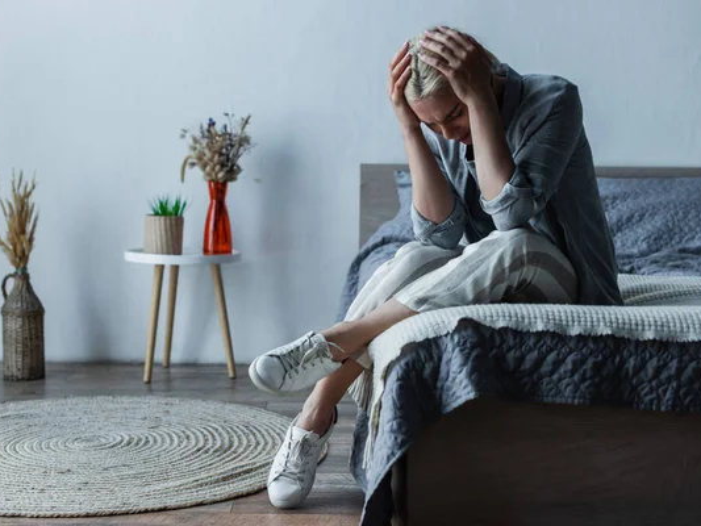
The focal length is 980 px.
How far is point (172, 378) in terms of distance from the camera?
3344mm

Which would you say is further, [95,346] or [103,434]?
[95,346]

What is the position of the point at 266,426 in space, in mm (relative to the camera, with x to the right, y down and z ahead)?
(-227, 441, 2630)

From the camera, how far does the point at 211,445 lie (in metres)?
2.43

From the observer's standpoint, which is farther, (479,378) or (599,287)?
(599,287)

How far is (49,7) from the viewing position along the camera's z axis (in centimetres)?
352

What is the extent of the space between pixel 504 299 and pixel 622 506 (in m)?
0.42

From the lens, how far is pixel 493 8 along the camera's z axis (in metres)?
3.53

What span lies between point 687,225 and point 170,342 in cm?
178

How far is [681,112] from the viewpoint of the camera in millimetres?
3558

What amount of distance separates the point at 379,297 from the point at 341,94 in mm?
1788

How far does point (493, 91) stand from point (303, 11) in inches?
69.7

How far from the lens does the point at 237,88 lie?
11.6 ft

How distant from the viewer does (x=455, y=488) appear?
1645mm

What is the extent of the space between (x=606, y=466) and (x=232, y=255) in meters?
1.92

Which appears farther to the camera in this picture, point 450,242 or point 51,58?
point 51,58

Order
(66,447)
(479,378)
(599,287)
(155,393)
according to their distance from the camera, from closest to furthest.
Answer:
(479,378) → (599,287) → (66,447) → (155,393)

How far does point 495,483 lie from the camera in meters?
1.65

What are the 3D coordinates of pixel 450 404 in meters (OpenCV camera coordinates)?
(0.16, 0.23, 1.58)

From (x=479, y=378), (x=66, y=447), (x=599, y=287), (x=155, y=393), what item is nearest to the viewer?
(x=479, y=378)

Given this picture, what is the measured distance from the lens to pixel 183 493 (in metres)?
2.05

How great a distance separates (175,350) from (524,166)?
2.07 metres

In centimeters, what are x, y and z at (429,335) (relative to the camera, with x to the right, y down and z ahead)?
(13, 12, 164)
